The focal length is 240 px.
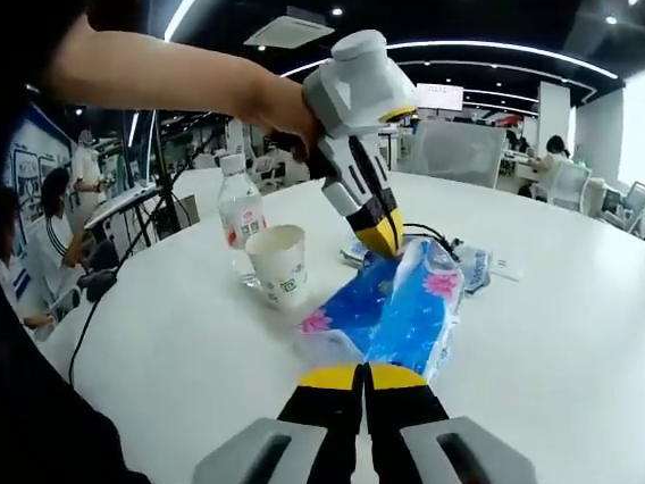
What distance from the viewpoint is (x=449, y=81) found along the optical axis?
429.6cm

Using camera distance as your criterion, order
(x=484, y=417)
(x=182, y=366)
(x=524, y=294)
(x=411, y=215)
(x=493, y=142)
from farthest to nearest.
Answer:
(x=493, y=142)
(x=411, y=215)
(x=524, y=294)
(x=182, y=366)
(x=484, y=417)

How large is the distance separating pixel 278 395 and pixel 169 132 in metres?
6.220

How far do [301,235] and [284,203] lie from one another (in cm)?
43.4

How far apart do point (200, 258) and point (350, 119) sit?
0.409 meters

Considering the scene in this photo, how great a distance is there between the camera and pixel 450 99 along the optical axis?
2.304 m

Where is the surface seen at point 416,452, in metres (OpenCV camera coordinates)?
(0.023, 0.058, 0.043)

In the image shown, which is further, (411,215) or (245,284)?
(411,215)

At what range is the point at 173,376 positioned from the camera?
0.202 meters

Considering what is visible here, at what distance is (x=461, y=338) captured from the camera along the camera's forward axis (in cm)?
21.2

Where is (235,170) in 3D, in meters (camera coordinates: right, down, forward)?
(-0.114, -0.091, 0.288)

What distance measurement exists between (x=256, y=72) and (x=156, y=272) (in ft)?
1.425

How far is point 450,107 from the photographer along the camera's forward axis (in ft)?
7.711

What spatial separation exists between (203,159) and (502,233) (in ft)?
11.276

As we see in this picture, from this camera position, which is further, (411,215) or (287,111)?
(411,215)

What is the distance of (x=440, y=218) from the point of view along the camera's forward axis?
0.505 m

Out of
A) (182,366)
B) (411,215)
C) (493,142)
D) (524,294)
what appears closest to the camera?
(182,366)

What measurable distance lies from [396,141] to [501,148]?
290.9 centimetres

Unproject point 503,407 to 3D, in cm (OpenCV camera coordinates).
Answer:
(15.3, 14.5, 12.7)

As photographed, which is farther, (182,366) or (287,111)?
(182,366)

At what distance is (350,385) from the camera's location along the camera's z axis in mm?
86

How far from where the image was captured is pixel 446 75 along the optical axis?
13.333 ft

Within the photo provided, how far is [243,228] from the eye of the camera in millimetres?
298
